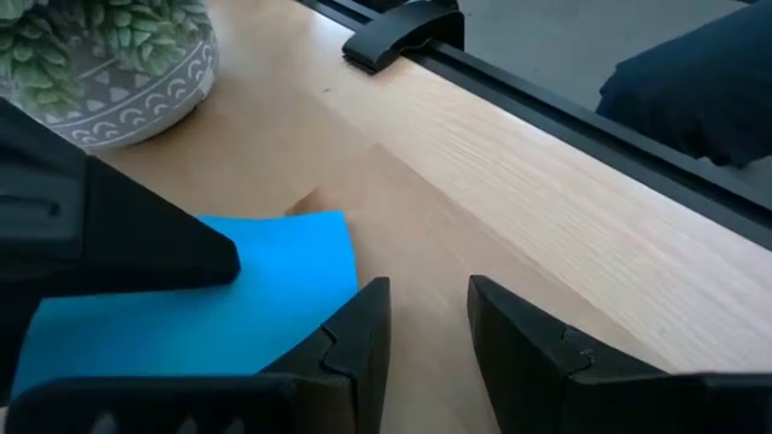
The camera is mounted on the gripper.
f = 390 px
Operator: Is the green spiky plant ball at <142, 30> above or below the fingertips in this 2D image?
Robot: Above
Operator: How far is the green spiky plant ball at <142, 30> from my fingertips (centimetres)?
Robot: 12.0 cm
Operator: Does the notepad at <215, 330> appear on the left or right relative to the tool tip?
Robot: Left
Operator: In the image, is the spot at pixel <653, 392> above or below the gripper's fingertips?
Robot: Below
